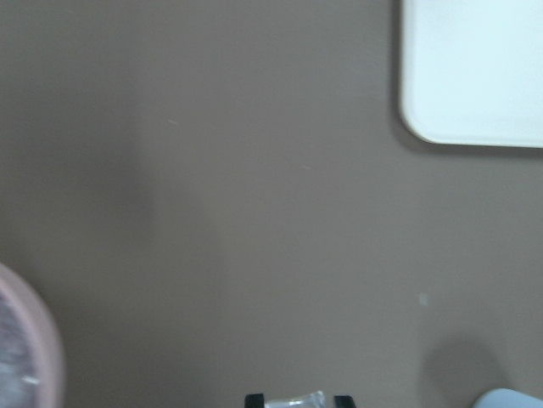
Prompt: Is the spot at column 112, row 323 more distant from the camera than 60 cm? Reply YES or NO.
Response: NO

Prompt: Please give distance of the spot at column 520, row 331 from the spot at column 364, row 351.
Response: Best guess: 14.7 cm.

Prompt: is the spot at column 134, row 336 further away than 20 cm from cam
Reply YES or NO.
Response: YES

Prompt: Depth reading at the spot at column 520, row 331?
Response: The depth is 34.8 cm.

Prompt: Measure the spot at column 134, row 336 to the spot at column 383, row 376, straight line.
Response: About 20.3 cm apart.

